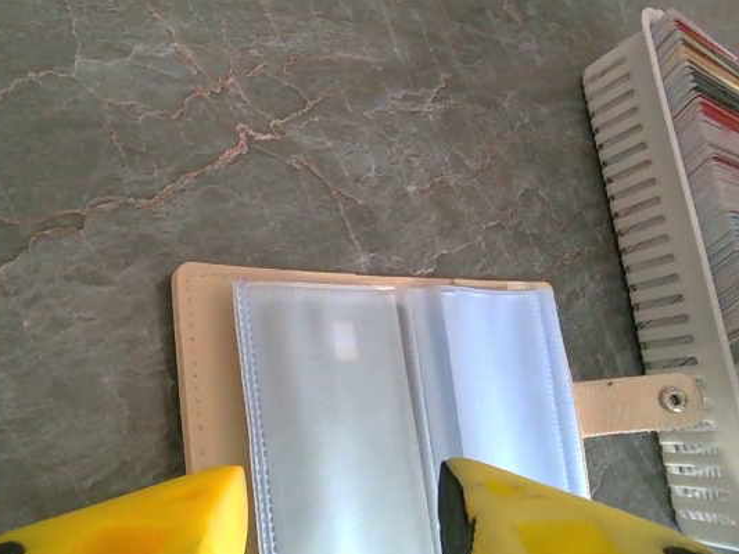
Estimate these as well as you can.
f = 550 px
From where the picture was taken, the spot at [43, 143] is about 12.2 cm away.
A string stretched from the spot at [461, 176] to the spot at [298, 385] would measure 12.1 cm.
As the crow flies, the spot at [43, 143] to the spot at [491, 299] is 14.6 cm.
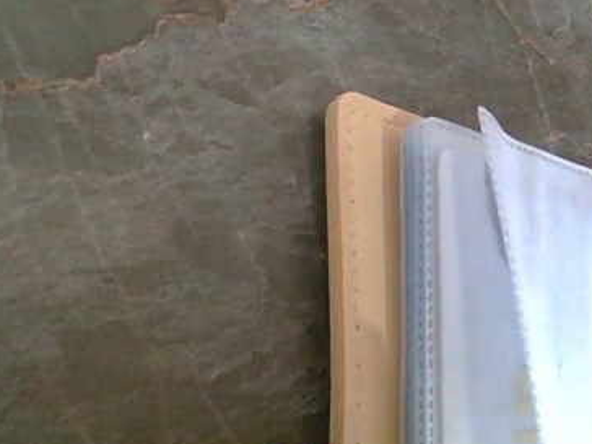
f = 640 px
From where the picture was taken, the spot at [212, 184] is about 10.0 cm away.
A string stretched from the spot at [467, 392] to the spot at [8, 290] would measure 7.0 cm.
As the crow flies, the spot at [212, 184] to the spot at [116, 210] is 1.6 cm.
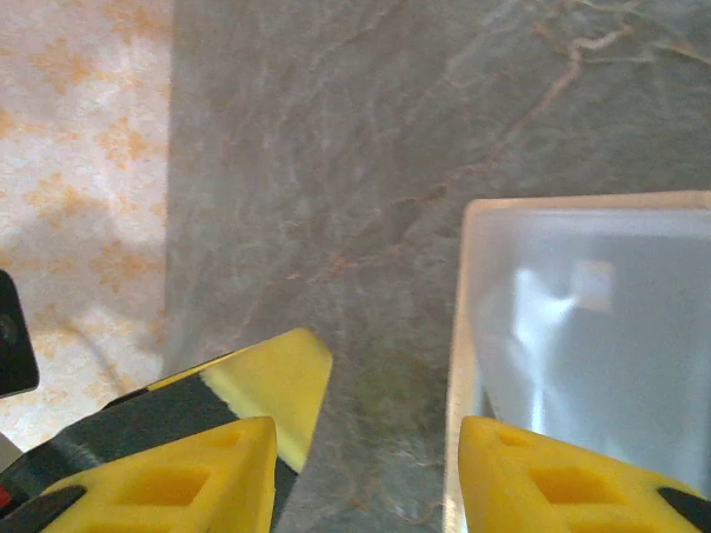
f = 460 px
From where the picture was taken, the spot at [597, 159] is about 10.9 cm away.
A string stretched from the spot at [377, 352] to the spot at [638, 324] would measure 10.4 cm.
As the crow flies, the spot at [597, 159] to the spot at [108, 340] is 55.3 cm.
